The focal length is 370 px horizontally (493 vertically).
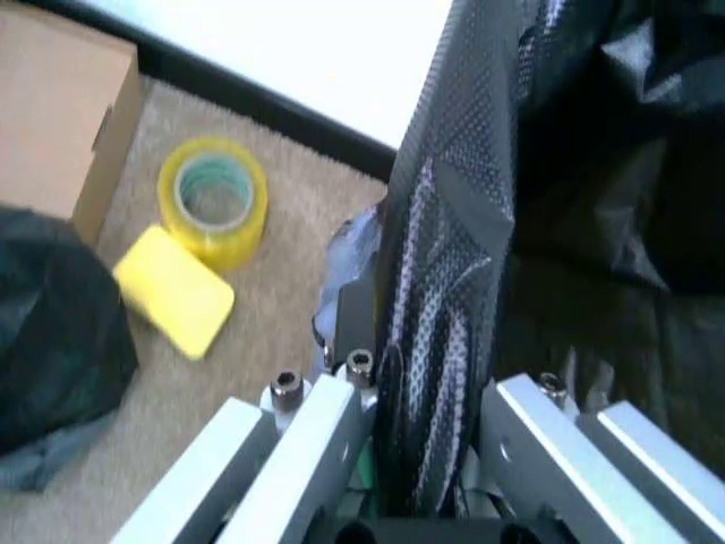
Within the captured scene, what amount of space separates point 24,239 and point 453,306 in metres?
0.288

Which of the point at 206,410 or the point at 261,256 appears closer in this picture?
the point at 206,410

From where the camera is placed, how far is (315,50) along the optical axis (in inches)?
17.20

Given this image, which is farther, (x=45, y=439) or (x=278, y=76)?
(x=278, y=76)

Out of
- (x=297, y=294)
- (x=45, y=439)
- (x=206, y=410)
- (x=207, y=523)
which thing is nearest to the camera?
(x=207, y=523)

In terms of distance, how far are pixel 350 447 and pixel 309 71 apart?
0.437m

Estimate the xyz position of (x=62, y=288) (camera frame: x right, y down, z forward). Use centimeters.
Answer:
(-21.1, 0.7, 25.9)

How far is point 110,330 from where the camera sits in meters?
0.298

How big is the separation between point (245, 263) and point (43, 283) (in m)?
0.213

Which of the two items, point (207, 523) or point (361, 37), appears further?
point (361, 37)

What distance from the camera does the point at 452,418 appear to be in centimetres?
8.6

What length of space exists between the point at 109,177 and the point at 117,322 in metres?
0.176

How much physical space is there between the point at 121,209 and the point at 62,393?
201mm

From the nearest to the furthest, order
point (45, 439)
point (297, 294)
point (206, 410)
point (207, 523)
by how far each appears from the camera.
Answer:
point (207, 523) < point (45, 439) < point (206, 410) < point (297, 294)

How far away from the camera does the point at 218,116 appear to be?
1.668 ft

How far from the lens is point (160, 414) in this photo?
36.3 cm

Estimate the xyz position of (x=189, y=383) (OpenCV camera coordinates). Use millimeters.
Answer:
(-177, 85, 381)

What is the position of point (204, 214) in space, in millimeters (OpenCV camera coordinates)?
(-190, -55, 448)

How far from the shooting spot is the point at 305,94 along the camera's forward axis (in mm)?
484

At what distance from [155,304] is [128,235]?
89mm

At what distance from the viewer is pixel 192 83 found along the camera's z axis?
0.494 metres

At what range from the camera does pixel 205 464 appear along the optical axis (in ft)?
0.225

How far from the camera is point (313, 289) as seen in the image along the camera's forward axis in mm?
463
